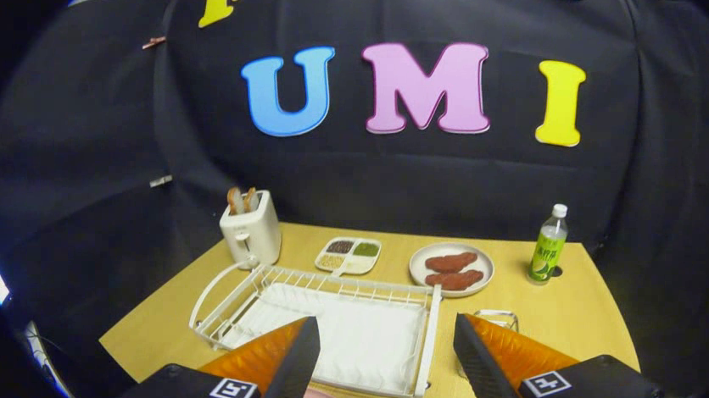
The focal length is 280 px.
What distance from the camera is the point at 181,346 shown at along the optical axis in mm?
409

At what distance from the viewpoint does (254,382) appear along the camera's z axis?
7.5 centimetres

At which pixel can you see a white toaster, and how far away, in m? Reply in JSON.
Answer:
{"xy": [251, 228], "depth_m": 0.643}

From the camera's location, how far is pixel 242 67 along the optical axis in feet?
2.603

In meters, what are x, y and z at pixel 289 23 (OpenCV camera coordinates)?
(-0.224, -0.636, 0.692)

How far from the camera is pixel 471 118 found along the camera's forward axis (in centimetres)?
70.9

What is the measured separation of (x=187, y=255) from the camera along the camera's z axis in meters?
1.050

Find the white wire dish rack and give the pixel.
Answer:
(346, 318)

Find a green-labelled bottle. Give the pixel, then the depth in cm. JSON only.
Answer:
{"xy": [549, 244], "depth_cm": 46.7}

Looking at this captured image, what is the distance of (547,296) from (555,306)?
0.120ft

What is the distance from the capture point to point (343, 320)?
1.604 ft

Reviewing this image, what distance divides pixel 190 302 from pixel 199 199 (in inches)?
25.06

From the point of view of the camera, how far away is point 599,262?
751mm

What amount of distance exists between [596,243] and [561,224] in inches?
22.83

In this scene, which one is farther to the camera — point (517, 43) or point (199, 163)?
point (199, 163)

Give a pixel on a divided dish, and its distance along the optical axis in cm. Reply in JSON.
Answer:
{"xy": [348, 255], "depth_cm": 72.7}

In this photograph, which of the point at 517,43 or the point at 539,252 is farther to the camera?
the point at 517,43

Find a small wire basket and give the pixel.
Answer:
[497, 317]

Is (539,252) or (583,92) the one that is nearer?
(539,252)

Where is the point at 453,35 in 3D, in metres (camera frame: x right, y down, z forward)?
(0.255, -0.526, 0.608)

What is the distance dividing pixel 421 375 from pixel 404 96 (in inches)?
29.38

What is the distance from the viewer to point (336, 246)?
2.537ft
